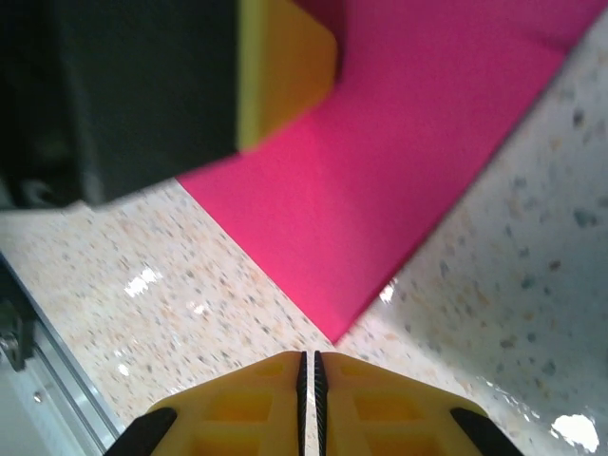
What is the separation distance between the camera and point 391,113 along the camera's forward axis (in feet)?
0.325

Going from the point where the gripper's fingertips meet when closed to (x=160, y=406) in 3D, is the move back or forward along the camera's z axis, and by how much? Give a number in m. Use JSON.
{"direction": "back", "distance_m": 0.028}

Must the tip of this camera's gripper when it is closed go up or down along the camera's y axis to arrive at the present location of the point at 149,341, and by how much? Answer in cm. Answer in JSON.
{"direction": "down", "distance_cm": 2.3}

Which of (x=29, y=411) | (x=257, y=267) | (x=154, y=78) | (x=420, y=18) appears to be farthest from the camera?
(x=29, y=411)

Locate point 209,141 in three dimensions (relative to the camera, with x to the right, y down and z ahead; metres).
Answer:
(-0.021, -0.020, 0.080)

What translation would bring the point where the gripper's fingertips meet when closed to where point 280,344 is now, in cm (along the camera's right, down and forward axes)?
(-1.1, 0.7, 4.5)

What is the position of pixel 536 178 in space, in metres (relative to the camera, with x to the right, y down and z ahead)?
(0.052, -0.012, 0.083)

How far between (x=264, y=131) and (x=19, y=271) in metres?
0.310

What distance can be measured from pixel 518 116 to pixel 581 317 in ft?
0.155

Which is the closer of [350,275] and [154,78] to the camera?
[154,78]

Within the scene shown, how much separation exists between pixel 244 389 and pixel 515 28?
3.72 inches

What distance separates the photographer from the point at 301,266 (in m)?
0.126

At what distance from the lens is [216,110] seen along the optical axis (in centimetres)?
7.8

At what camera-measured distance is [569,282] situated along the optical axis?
8.2 centimetres

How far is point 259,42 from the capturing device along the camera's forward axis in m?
0.074

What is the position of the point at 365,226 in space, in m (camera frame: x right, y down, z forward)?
(0.018, -0.002, 0.110)

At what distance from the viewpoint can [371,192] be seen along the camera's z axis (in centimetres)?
10.6

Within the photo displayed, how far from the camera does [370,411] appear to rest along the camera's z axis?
7.1 cm

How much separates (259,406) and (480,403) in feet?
0.209

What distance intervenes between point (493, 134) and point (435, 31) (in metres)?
0.029

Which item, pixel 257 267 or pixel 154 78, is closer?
pixel 154 78

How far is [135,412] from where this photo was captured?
0.216 metres

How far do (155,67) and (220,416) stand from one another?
6.7 cm

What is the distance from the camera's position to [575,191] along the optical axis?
0.079 m

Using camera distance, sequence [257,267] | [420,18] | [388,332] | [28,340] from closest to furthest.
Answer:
[420,18] < [388,332] < [257,267] < [28,340]

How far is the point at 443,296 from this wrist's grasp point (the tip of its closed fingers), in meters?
0.040
